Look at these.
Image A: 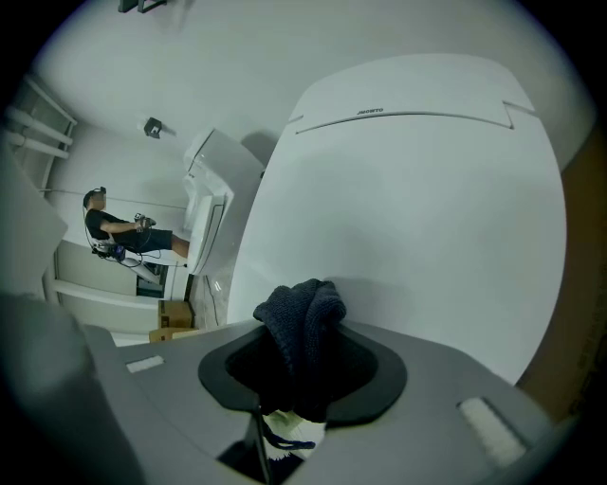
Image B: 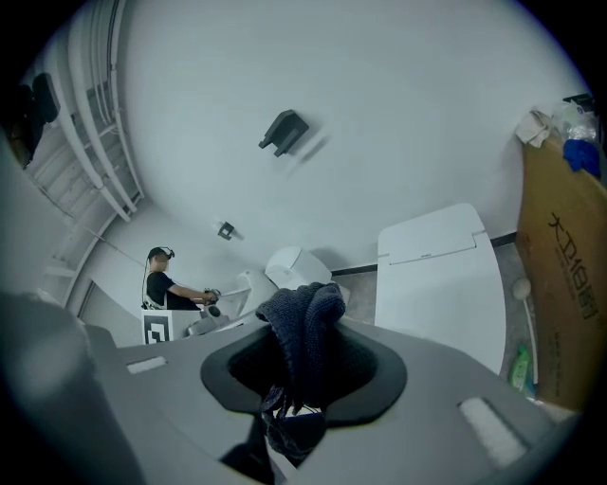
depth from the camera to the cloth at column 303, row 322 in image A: 8.7 cm
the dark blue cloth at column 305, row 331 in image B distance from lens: 8.3 cm
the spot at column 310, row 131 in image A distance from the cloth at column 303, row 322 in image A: 26.0 cm
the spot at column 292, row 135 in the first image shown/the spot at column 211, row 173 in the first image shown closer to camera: the spot at column 292, row 135 in the first image shown
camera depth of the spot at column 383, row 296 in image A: 10.1 cm
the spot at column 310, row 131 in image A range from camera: 19.4 cm
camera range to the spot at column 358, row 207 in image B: 69.9 cm
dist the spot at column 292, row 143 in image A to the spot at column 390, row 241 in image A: 22.6 cm
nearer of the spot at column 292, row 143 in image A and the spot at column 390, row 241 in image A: the spot at column 390, row 241 in image A
